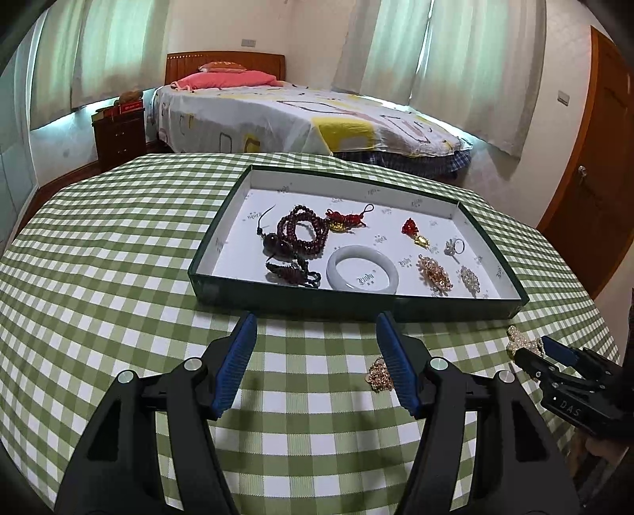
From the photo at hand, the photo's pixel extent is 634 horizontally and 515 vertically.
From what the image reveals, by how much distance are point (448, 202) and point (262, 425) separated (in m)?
0.382

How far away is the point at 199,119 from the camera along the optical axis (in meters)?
0.843

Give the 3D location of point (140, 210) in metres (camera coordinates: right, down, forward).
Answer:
(-0.232, -0.059, 0.257)

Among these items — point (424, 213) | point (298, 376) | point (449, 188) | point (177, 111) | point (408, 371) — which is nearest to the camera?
point (408, 371)

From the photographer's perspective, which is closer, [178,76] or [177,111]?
[177,111]

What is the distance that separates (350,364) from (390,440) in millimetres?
64

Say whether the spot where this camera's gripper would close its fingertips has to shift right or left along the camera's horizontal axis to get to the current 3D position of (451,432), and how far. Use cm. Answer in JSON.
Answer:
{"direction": "right", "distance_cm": 3.6}

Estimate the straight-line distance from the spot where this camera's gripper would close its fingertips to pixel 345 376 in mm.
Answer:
57

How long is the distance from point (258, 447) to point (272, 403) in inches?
1.25

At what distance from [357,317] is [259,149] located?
59.5 centimetres

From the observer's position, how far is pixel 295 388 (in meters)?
0.142

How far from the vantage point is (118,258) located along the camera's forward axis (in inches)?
7.55

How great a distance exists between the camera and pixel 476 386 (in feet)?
0.211

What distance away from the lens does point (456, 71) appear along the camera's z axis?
109.1cm

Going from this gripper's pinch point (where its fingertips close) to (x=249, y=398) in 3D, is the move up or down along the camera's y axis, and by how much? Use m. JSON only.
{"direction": "down", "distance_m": 0.055}

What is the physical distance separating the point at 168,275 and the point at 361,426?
197mm

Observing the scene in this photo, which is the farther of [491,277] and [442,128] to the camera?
[442,128]

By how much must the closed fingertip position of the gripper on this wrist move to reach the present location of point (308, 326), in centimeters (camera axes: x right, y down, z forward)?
(-0.7, 1.9, 5.0)

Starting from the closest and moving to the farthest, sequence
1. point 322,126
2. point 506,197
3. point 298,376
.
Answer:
point 298,376 < point 322,126 < point 506,197

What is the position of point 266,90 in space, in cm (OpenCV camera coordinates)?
(-33.1, -108.8, 131.1)

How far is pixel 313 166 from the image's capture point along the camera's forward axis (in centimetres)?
46.0

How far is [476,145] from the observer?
1309 mm

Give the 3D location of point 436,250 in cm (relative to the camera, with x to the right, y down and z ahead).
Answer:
(15.2, -0.6, 28.4)

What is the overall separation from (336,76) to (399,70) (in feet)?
2.163

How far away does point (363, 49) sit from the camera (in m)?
1.458

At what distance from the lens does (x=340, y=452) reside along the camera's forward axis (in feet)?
0.366

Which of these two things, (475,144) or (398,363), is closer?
(398,363)
